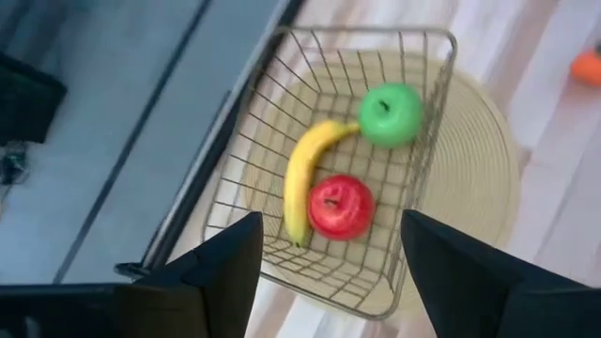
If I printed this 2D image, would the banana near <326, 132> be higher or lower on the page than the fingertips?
The banana near <326, 132> is higher in the 2D image.

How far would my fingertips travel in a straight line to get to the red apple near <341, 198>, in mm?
The red apple near <341, 198> lies roughly 244 millimetres from the fingertips.

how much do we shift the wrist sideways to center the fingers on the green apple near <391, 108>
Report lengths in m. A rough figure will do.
Compared with the fingertips, the green apple near <391, 108> sits off to the side by 0.09 metres to the right.

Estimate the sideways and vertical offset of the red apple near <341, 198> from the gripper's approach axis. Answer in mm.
The sideways and vertical offset from the gripper's axis to the red apple near <341, 198> is 33 millimetres to the right and 93 millimetres down.

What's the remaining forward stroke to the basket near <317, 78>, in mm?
Looking down the gripper's axis, the fingertips are behind the basket near <317, 78> by 413 millimetres.

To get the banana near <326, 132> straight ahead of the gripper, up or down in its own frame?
In the gripper's own frame, pointing straight at the banana near <326, 132> requires the gripper to move down.

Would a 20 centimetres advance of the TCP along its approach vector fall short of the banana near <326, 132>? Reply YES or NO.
YES

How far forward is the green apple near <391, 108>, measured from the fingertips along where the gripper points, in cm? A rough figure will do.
Looking down the gripper's axis, the fingertips are behind the green apple near <391, 108> by 26 centimetres.

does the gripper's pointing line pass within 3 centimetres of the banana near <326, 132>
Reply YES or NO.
NO

